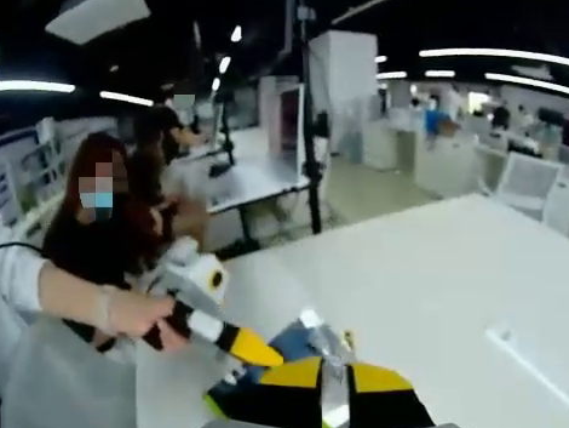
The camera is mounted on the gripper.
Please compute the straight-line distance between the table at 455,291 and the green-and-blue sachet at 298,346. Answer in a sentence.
The 3D distance between the table at 455,291 and the green-and-blue sachet at 298,346 comes to 36.6 cm.
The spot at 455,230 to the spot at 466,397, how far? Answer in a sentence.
The Euclidean distance from the spot at 455,230 to the spot at 466,397 measures 50.3 cm.
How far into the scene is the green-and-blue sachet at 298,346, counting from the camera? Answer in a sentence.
As far as I can tell, the green-and-blue sachet at 298,346 is 22.0 cm from the camera.
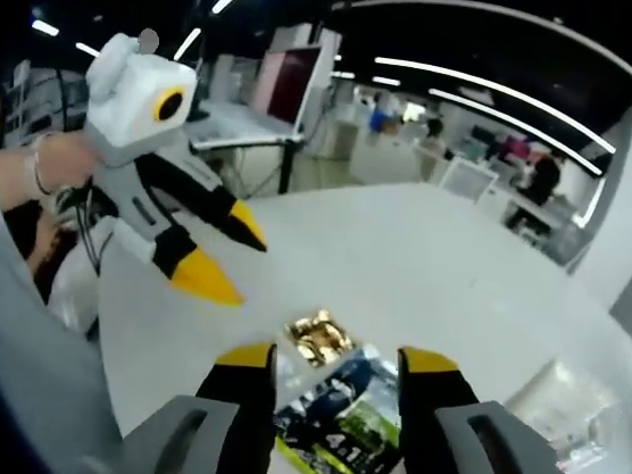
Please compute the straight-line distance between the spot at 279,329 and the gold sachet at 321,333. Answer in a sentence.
The 3D distance between the spot at 279,329 and the gold sachet at 321,333 comes to 5.0 cm.
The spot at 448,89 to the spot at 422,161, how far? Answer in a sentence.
The Euclidean distance from the spot at 448,89 to the spot at 422,161 measures 200.2 cm.
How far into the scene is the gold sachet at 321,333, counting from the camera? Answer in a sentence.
As far as I can tell, the gold sachet at 321,333 is 27.3 cm from the camera.
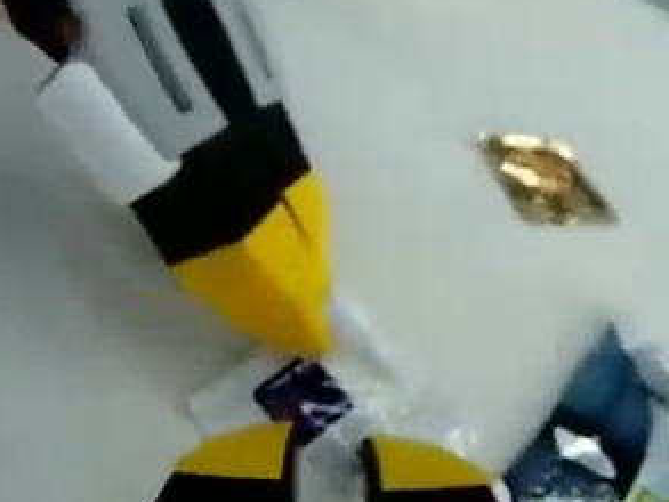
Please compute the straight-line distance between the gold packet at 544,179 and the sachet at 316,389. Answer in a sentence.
The 3D distance between the gold packet at 544,179 and the sachet at 316,389 comes to 16.3 cm.
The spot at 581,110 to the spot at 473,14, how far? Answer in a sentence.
The Euclidean distance from the spot at 581,110 to the spot at 473,14 measures 16.0 cm.
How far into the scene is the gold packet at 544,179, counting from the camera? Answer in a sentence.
As far as I can tell, the gold packet at 544,179 is 23.0 cm from the camera.
